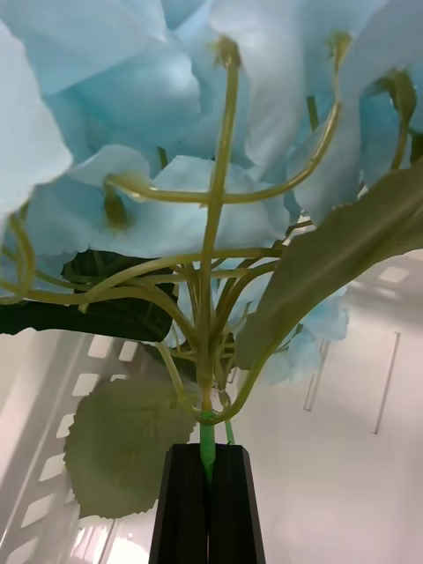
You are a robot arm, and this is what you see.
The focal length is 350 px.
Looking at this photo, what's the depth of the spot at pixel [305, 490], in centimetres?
Approximately 23.8 cm.
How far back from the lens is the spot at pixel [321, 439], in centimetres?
Approximately 24.4 cm.
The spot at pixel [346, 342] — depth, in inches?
Approximately 10.1 in.
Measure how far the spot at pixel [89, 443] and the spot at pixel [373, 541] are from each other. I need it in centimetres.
Approximately 19.6 cm.
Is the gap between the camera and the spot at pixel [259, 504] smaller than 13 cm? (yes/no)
No.
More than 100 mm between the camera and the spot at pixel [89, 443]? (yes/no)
Yes.
